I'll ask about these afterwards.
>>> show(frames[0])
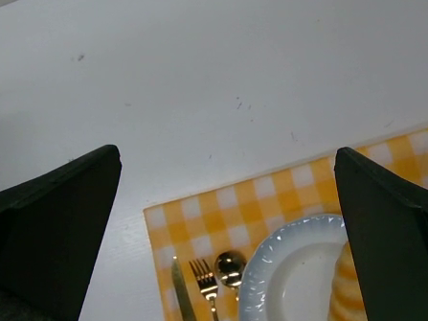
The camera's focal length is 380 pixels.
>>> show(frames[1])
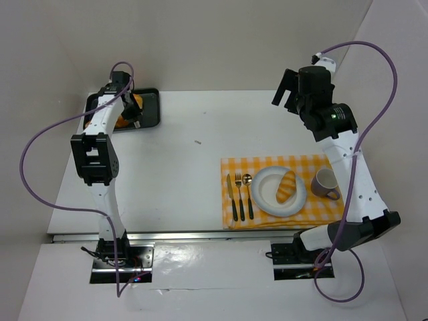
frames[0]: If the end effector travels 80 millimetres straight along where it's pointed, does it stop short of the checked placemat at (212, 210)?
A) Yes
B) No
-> A
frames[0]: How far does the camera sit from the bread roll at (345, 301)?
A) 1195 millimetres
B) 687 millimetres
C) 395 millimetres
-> C
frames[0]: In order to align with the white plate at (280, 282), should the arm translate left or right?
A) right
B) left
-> A
